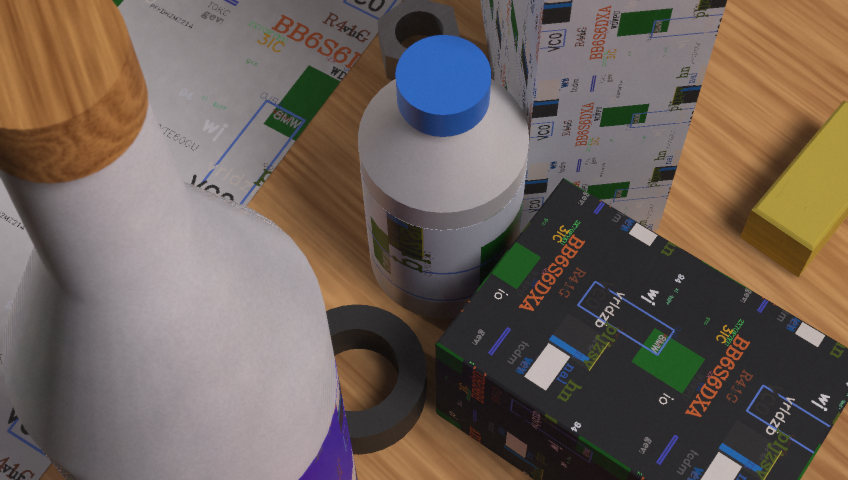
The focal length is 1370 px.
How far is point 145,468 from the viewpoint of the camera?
299 millimetres

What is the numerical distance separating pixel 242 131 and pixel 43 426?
275 mm

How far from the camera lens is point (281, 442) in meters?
0.313

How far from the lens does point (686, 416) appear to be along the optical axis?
0.434m

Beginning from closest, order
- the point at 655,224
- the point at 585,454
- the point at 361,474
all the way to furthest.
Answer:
the point at 585,454 < the point at 361,474 < the point at 655,224

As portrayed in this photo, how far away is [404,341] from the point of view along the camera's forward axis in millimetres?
500

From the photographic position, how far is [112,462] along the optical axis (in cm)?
29.9

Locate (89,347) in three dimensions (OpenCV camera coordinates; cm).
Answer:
(-6.8, 2.2, 27.7)

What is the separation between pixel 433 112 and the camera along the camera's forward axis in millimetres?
422

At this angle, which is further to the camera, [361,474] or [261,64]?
[261,64]

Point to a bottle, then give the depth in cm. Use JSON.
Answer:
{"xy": [441, 176], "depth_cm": 44.2}

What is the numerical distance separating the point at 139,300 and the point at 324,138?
11.77 inches

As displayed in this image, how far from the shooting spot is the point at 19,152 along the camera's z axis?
0.219 m

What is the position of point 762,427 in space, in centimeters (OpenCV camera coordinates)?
(10.7, 5.9, 43.2)

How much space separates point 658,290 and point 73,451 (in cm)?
22.0

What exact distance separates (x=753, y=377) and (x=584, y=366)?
2.13 inches

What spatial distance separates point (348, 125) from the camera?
0.565 metres

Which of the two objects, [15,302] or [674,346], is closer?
[15,302]
